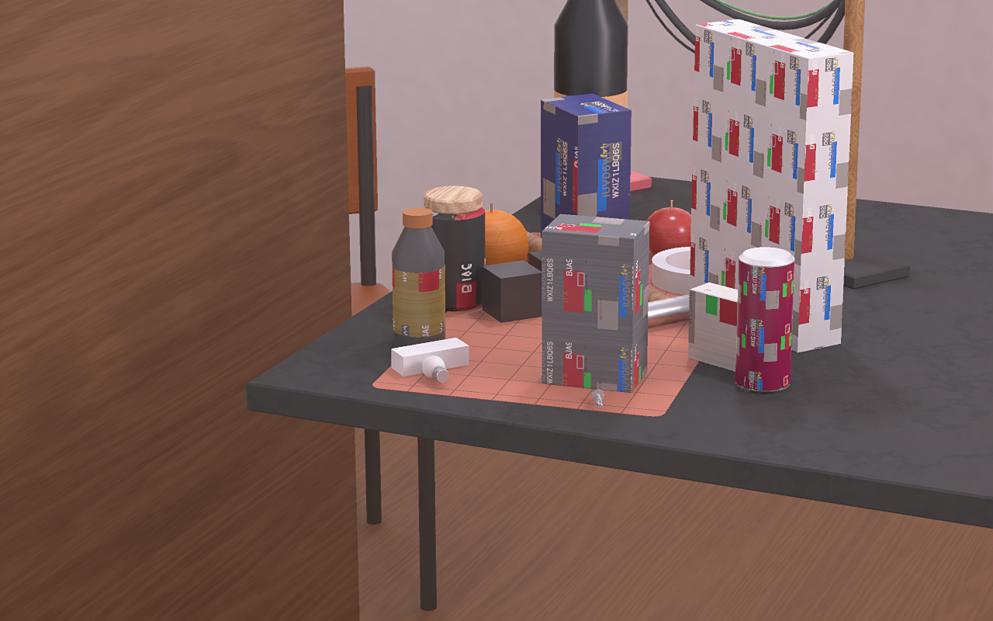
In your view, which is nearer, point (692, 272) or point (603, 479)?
point (692, 272)

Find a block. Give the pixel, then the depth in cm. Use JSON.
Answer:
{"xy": [418, 353], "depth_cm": 228.0}

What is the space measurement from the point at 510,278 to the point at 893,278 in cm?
44.8

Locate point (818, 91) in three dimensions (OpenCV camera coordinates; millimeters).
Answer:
(314, -214, 2257)

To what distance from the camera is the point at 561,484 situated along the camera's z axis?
4431 mm

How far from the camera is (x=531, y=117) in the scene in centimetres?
519.4

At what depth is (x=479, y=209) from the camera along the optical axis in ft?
8.047

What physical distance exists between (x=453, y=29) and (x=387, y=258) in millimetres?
534

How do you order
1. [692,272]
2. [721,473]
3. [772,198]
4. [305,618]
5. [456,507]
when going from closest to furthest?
[721,473] → [772,198] → [692,272] → [305,618] → [456,507]

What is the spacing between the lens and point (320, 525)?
3.244 m

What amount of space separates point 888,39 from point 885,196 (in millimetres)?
380

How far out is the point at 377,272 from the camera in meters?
5.197

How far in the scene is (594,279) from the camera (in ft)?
7.232

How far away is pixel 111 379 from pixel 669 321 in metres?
0.691

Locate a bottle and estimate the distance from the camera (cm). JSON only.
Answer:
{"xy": [418, 282], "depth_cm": 232.5}

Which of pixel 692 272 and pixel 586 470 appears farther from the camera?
pixel 586 470

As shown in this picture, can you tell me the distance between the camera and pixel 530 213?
283.2 cm

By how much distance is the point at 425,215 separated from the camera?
2.318 meters

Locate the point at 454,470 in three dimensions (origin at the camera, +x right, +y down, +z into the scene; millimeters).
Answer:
(-81, 310, 4504)
